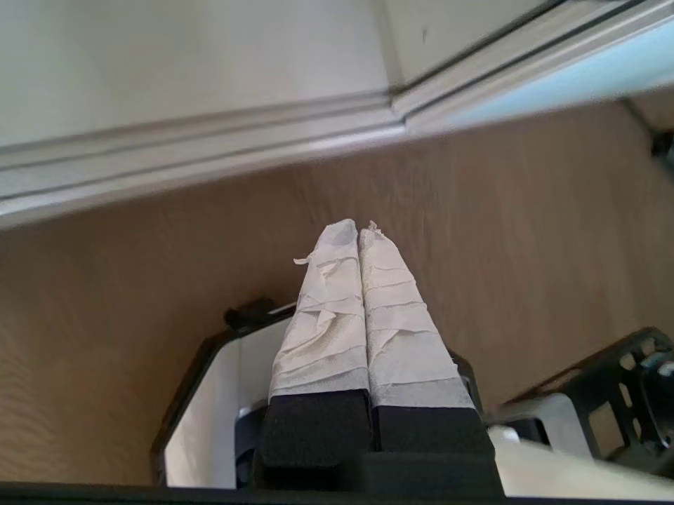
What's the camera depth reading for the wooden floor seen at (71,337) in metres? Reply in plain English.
About 0.768 metres from the camera.
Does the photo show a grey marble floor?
no
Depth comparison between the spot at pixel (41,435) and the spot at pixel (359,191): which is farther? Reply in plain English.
Probably the spot at pixel (359,191).
